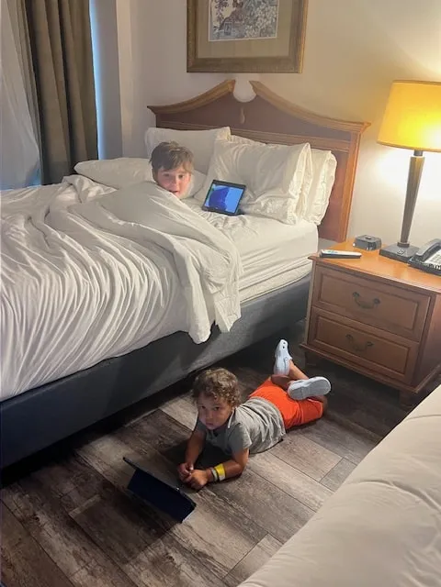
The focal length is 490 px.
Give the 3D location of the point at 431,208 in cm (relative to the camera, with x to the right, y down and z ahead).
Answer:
(99, -40, 232)

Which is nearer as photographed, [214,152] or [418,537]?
[418,537]

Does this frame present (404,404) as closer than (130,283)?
No

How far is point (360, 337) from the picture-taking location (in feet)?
7.00

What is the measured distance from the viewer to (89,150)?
3.49 meters

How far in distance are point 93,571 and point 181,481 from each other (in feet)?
1.29

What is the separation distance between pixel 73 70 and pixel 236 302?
85.4 inches

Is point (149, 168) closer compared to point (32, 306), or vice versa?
point (32, 306)

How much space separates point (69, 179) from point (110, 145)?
93 centimetres

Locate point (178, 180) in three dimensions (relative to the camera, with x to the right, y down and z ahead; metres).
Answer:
(-0.18, -0.48, 2.10)

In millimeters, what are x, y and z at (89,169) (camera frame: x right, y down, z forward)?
(-779, -741, 2945)

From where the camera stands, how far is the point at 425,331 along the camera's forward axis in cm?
193

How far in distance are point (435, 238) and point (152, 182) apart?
134 cm

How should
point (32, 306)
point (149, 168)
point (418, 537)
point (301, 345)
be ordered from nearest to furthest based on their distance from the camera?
point (418, 537), point (32, 306), point (301, 345), point (149, 168)

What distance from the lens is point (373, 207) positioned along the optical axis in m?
2.51

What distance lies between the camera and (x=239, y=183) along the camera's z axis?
8.50 ft

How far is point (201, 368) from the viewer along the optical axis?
2.20 meters

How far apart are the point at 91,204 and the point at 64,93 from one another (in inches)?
59.1

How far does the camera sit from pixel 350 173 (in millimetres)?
2500

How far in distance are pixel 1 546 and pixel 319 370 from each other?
148 cm

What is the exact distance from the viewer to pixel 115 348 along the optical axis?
5.61 feet

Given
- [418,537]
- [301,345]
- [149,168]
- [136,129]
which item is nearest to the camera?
[418,537]

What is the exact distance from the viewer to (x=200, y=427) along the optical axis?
1724mm
